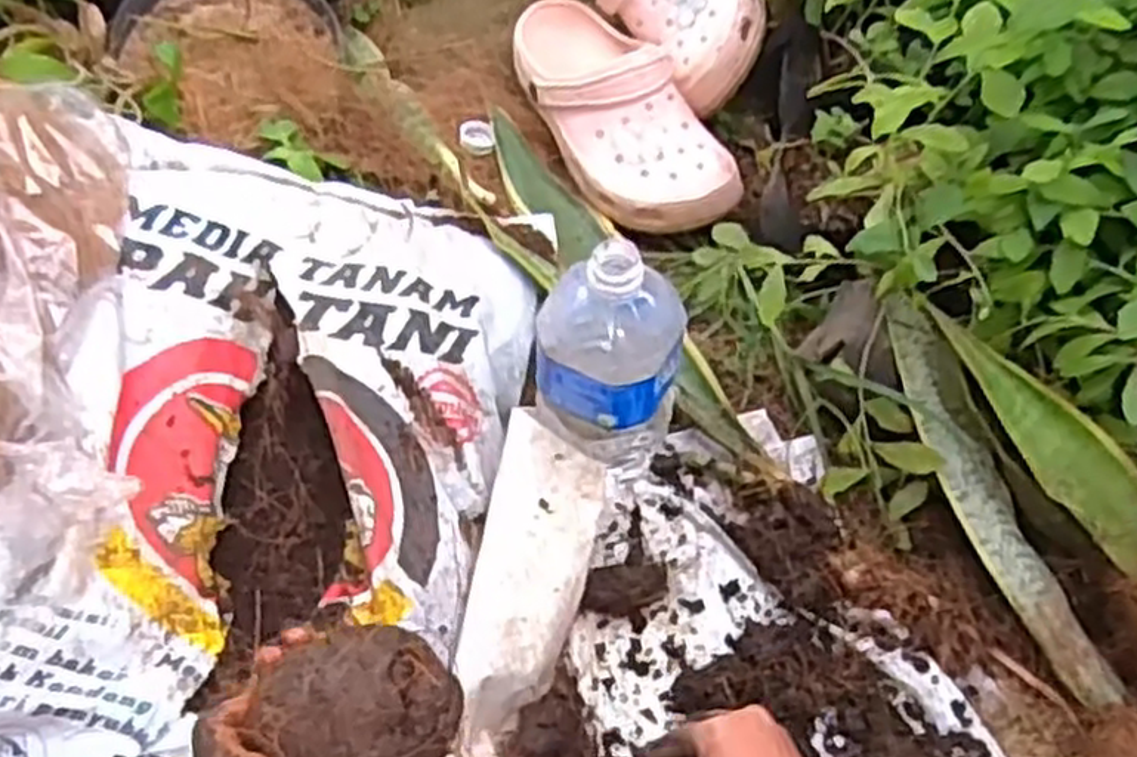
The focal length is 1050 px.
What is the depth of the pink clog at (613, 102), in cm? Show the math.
Edge pixels: (545, 0), (692, 230)
Physical size ≈ 22.2 cm
Apparent size = sqrt((692 - 545)^2 + (230 - 0)^2) = 273 px
Depth = focal length * physical size / apparent size = 1050 * 22.2 / 273 = 85.4 cm
